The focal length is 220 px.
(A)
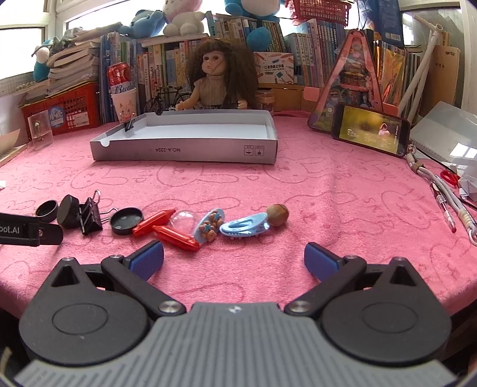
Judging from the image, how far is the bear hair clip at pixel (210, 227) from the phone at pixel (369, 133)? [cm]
38.3
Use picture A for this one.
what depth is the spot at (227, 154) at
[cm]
30.2
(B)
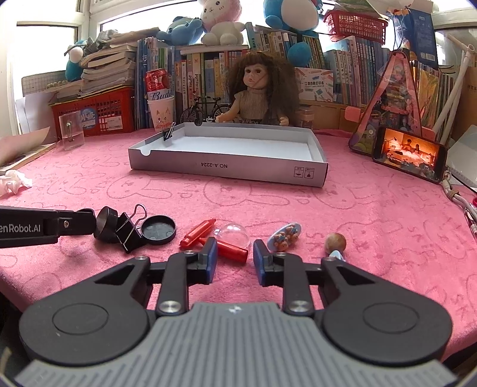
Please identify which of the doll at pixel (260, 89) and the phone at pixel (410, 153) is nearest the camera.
phone
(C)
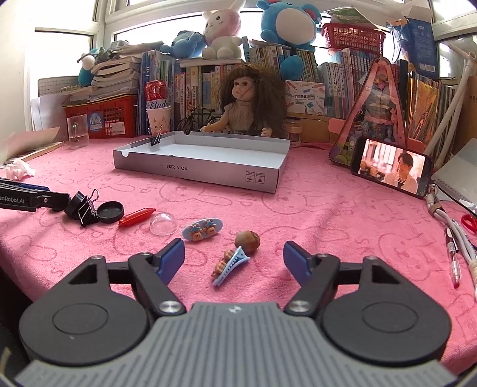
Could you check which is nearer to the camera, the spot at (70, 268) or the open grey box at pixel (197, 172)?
spot at (70, 268)
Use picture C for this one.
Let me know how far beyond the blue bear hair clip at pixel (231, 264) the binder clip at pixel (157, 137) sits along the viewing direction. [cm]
32.6
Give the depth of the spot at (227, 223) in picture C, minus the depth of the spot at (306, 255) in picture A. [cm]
9.4
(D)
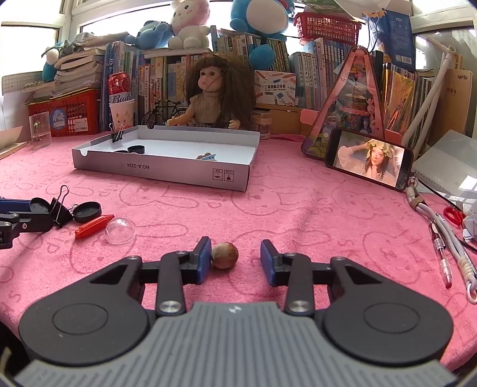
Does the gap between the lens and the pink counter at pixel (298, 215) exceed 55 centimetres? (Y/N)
N
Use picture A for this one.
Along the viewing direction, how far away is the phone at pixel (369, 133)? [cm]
38.1
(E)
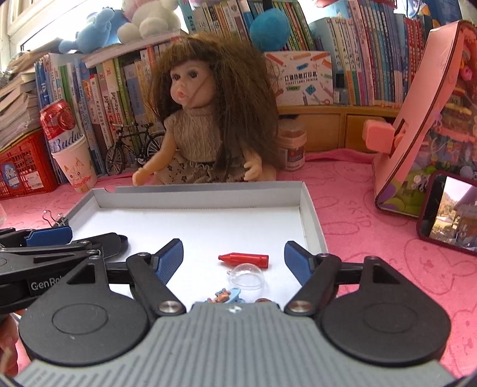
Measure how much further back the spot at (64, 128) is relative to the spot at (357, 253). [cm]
10.6
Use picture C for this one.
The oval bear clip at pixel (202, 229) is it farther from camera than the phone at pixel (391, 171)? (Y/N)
N
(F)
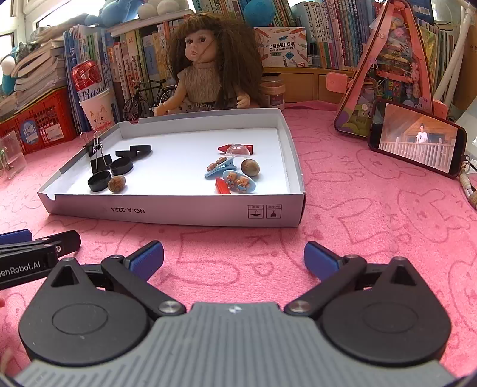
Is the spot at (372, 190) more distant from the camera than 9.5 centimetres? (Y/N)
Y
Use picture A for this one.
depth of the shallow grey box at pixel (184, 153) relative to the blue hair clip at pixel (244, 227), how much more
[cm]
13.1
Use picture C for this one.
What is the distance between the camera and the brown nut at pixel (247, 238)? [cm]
18.3
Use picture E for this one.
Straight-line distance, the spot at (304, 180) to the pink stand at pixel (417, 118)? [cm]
18.7
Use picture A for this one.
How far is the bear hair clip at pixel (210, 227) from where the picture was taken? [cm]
17.6
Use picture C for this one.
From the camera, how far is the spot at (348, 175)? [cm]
39.6
